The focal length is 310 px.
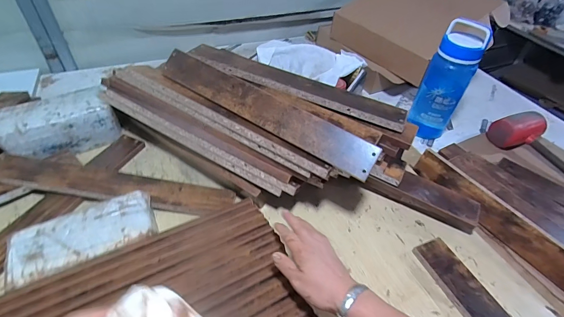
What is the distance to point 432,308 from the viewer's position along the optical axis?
51.3 centimetres

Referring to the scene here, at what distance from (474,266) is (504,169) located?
0.320m

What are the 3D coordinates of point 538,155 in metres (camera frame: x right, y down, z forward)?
(0.670, -0.008, 0.820)

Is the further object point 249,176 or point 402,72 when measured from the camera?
point 402,72

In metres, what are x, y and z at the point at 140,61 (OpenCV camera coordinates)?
(-0.470, -0.321, 1.041)

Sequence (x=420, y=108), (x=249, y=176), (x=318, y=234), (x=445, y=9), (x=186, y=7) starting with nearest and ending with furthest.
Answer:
(x=318, y=234) → (x=249, y=176) → (x=420, y=108) → (x=445, y=9) → (x=186, y=7)

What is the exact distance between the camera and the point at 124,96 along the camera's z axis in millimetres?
668

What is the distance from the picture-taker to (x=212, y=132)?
0.602m

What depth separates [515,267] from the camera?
59.3 cm

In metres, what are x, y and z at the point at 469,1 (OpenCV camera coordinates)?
(0.575, -0.482, 0.963)

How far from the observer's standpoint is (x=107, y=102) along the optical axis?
27.22 inches

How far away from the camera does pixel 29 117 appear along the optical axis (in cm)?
63.2

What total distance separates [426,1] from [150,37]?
0.874 m

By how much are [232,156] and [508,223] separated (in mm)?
555

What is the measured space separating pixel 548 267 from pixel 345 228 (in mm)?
375

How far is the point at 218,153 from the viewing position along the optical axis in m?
0.610

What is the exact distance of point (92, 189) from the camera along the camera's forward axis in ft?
1.990

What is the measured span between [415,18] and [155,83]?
772mm

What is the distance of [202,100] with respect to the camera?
61.2cm

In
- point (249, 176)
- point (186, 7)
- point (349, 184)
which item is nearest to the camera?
point (249, 176)

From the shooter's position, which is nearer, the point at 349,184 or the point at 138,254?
the point at 138,254

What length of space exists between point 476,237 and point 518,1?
5.672ft

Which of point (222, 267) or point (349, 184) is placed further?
point (349, 184)
